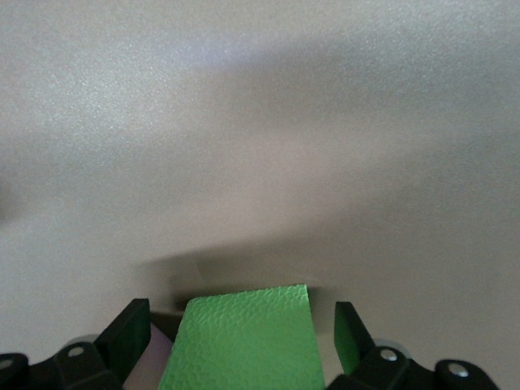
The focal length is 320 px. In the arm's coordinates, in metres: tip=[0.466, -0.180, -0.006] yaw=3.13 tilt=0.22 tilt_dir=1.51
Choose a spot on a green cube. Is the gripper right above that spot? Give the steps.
Green cube: pixel (244, 342)
Spot straight below the gripper: (242, 316)
Offset right in the picture ≈ 0.004 m
Offset up in the picture ≈ 0.017 m, after correcting for the viewing angle (in raw pixels, the point is below the landing spot)
Picture right, in the arm's axes = (cos(yaw), sin(yaw)) = (cos(3.13), sin(3.13)) = (-1.000, 0.012)
Picture up, in the arm's axes = (-sin(yaw), cos(yaw)) = (-0.012, -1.000)
Move = offset right × picture right + offset up × picture up = 0.004 × (-1.000, 0.012) + 0.017 × (-0.012, -1.000) = (-0.004, -0.017) m
New position = tip + move = (0.466, -0.180) + (-0.004, -0.017) = (0.462, -0.197) m
Distance to move = √((-0.004)² + (-0.017)²) = 0.017 m
Lined up (within 0.02 m)? 0.017 < 0.02, so yes
